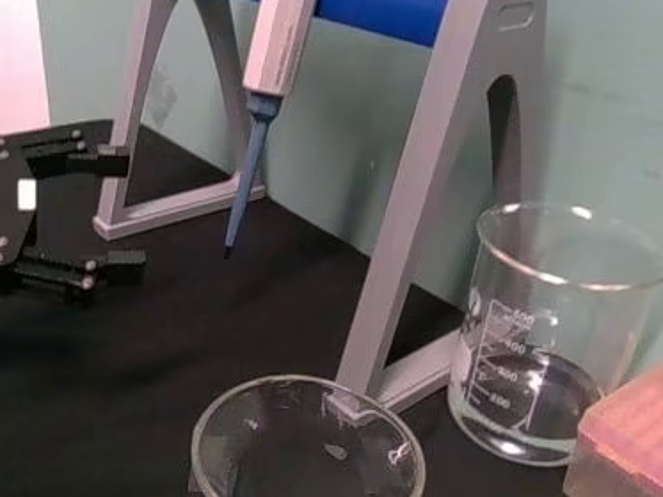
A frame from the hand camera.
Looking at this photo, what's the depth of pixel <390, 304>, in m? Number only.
0.365
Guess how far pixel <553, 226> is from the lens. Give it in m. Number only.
0.406
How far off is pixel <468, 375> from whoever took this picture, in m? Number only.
0.387
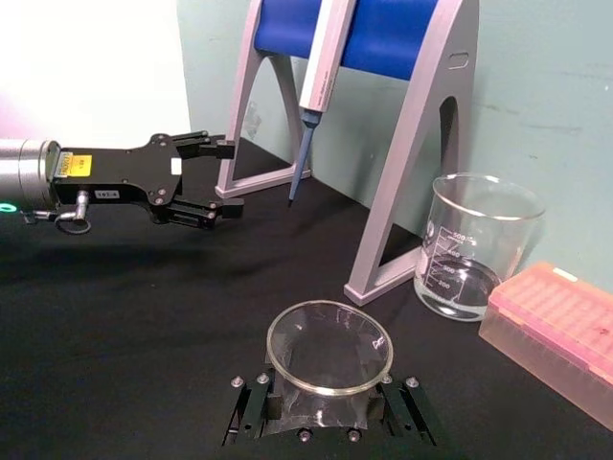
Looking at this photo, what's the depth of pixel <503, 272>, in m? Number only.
0.333
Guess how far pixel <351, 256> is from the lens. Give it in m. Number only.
0.444
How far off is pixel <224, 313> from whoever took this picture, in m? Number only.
0.352
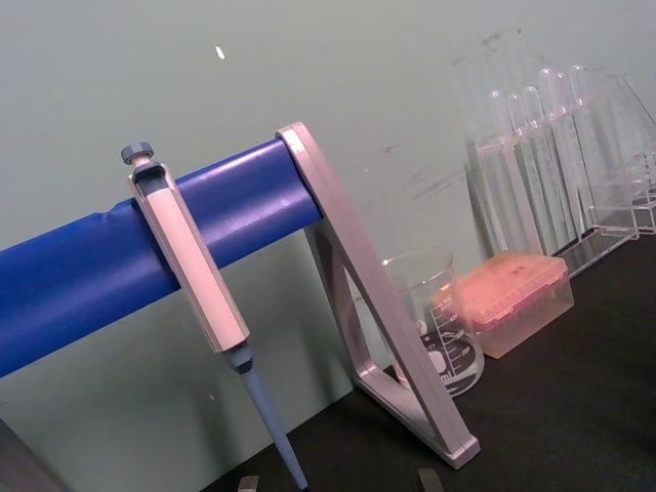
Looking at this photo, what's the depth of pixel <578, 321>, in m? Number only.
0.484
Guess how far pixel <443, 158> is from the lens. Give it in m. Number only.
0.568
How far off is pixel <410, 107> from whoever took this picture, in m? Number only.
0.542
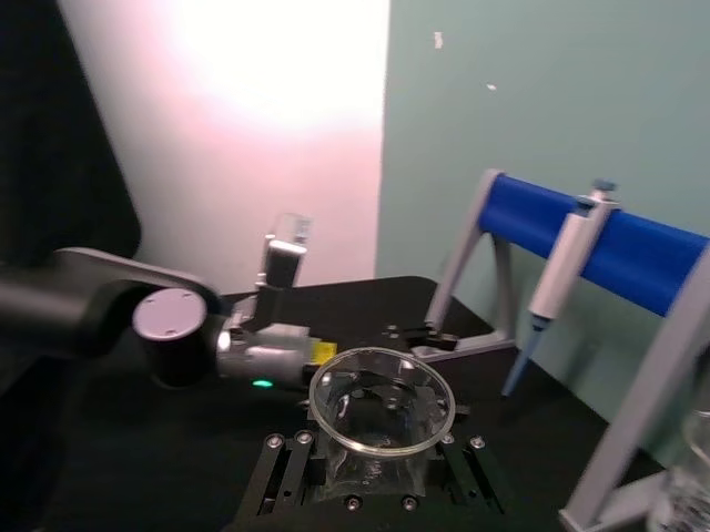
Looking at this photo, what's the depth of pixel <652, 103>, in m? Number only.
0.445
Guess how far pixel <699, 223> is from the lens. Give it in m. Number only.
0.414
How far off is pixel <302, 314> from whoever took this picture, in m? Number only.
0.732
